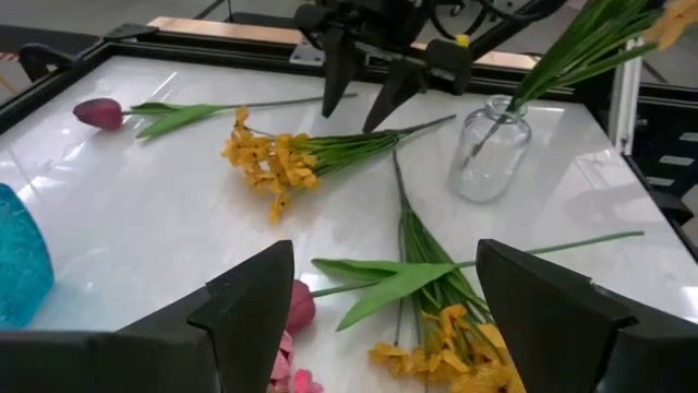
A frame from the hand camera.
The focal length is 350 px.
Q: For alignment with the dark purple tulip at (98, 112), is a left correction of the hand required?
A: yes
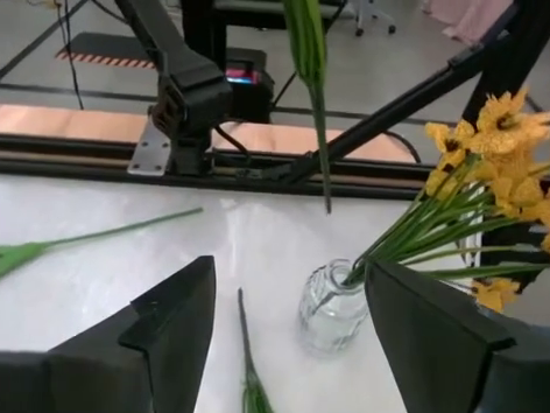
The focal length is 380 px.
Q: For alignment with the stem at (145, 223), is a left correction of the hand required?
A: yes
